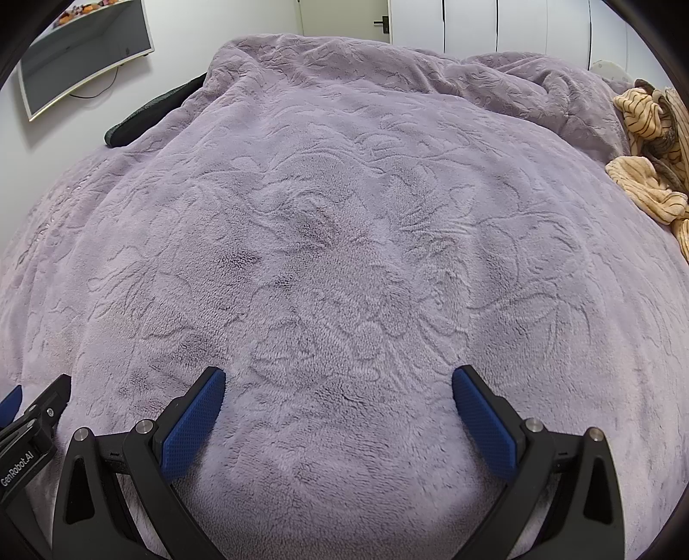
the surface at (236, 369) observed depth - 95 millimeters
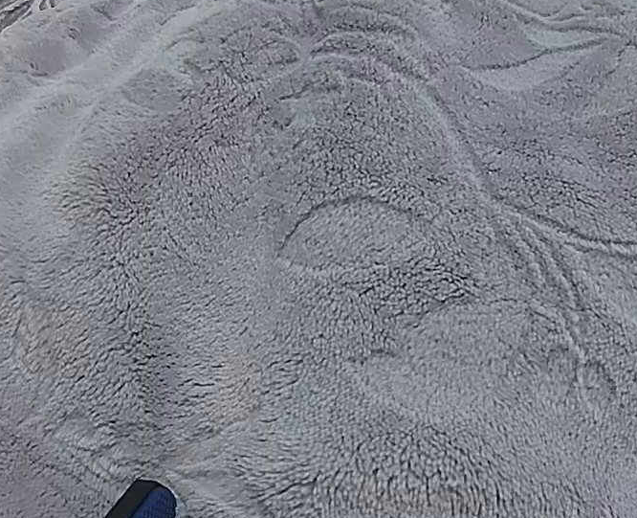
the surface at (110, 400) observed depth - 92 millimeters
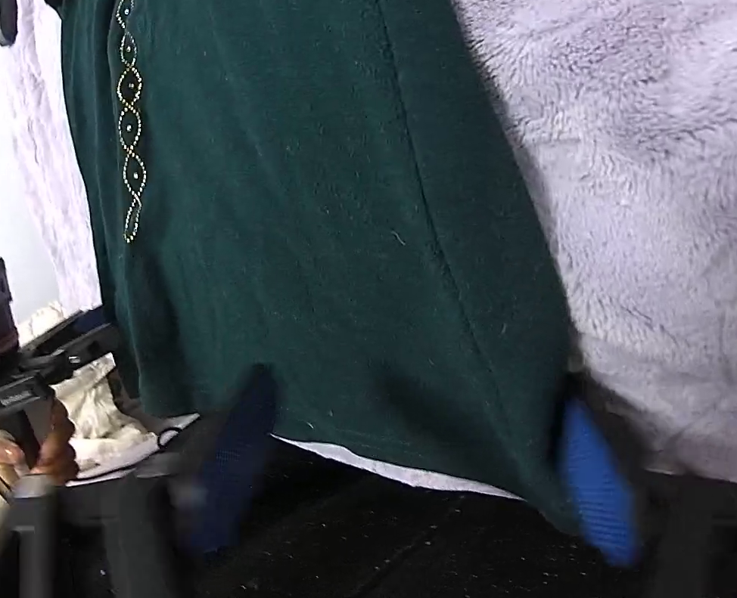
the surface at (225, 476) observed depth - 86 millimeters
